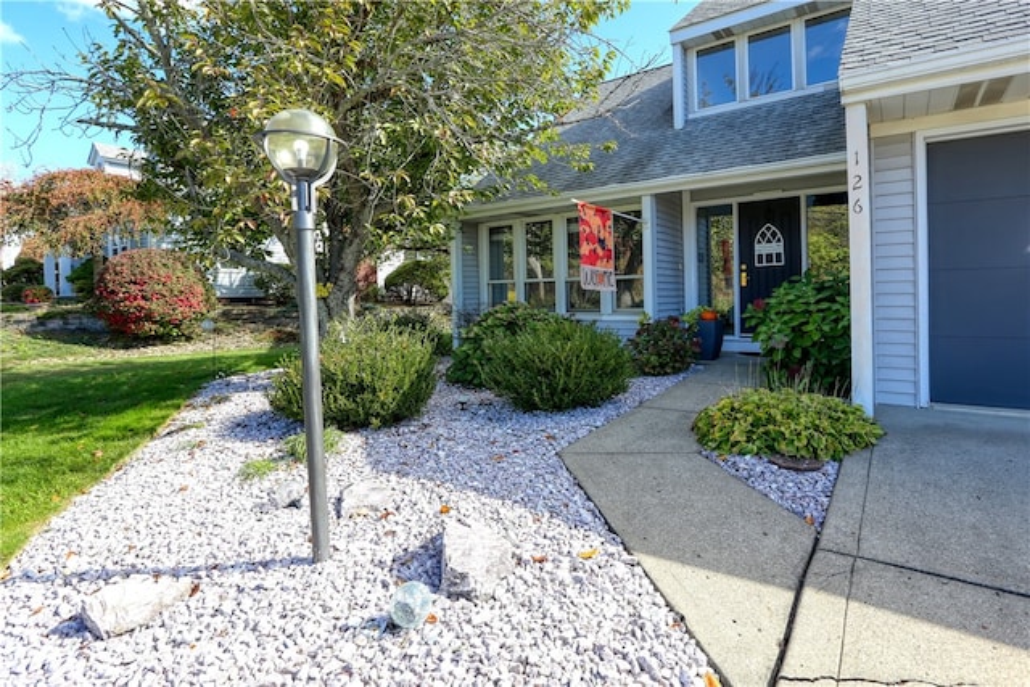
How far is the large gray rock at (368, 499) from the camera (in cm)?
329.9
